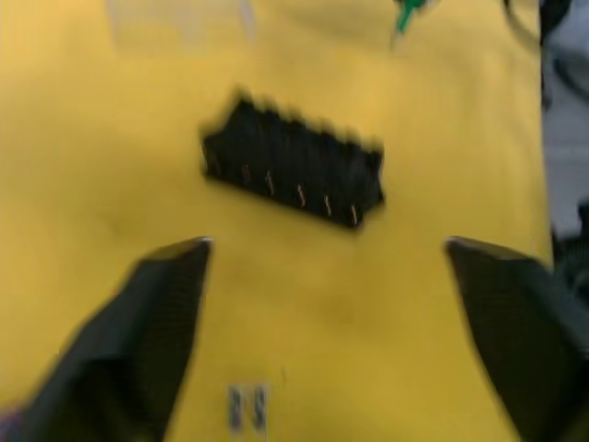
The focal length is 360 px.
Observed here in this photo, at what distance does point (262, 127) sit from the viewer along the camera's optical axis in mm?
200

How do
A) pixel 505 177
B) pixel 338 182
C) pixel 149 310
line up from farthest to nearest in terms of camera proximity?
pixel 505 177 → pixel 338 182 → pixel 149 310

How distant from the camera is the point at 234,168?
0.193m

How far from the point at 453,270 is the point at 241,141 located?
5.18 inches

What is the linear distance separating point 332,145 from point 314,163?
0.016 m

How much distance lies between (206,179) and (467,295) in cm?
14.9

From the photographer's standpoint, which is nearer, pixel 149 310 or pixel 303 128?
pixel 149 310

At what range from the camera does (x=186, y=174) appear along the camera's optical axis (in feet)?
0.685

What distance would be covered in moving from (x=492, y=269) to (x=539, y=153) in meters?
0.258

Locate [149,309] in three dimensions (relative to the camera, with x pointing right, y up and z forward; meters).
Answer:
(-0.025, -0.016, 0.063)

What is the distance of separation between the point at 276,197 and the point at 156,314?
133 mm

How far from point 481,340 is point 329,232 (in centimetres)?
12.7

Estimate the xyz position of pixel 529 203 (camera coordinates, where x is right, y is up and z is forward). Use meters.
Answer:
(0.162, 0.011, 0.249)

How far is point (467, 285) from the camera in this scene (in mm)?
90

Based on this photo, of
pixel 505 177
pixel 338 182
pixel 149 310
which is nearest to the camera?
pixel 149 310

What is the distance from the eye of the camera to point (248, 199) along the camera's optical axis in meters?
0.209

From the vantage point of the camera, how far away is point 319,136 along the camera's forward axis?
7.99 inches

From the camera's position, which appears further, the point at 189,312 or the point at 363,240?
the point at 363,240

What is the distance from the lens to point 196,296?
89 mm

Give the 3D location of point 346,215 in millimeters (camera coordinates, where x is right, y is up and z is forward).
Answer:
(28, 2, 198)

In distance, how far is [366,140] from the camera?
0.794 feet

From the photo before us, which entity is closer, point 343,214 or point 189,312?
point 189,312

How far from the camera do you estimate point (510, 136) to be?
0.281 m
